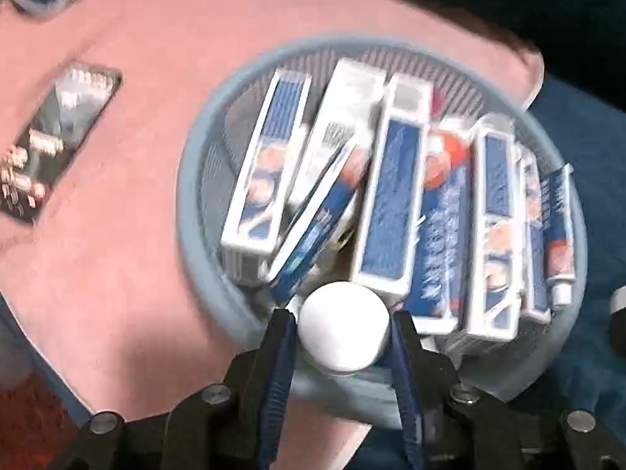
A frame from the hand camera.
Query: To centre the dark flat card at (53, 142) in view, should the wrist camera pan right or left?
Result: left
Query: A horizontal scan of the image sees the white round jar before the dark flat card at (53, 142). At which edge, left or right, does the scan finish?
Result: left
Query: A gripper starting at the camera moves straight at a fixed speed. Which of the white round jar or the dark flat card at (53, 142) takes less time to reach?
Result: the white round jar
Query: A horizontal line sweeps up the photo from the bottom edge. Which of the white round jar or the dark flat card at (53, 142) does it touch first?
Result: the white round jar
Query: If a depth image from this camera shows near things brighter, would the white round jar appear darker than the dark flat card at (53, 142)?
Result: no
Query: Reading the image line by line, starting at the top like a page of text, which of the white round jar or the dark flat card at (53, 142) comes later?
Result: the white round jar
